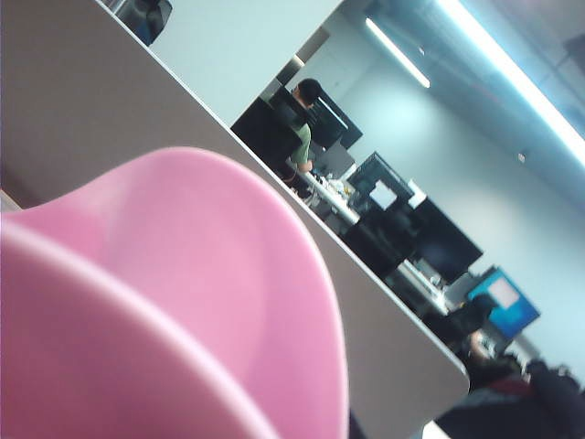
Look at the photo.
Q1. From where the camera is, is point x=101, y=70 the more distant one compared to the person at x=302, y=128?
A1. no

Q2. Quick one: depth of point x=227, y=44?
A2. 1.77 metres

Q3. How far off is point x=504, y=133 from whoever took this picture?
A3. 4.77 metres

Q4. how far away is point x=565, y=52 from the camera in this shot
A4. 3.14 metres

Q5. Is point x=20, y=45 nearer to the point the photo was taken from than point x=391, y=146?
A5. yes

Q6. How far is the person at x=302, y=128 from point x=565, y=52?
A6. 2.14 metres

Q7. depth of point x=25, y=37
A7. 0.58 metres

